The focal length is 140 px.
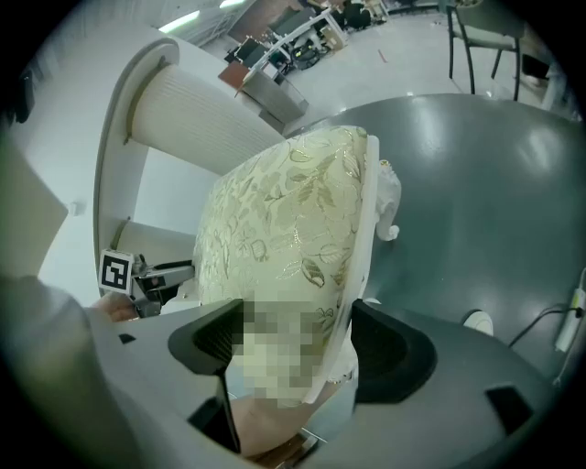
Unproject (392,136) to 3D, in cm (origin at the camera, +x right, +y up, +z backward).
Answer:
(41.9, 41.7, -44.8)

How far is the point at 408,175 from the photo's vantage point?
1.278ft

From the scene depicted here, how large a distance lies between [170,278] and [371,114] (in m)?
0.983

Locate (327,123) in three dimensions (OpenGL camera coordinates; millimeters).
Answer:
(205, 688, -715)

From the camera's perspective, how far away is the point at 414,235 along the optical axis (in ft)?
1.145

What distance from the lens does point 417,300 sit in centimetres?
30.0

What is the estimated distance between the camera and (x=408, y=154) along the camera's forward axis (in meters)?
0.398

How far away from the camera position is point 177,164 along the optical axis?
778 millimetres

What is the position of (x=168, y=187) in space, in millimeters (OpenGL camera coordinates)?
(-901, 339, -772)

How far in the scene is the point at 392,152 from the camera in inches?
17.44

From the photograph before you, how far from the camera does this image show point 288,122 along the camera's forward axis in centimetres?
144.1

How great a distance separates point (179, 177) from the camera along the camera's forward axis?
0.814 meters

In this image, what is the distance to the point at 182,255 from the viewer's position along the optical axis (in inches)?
18.51
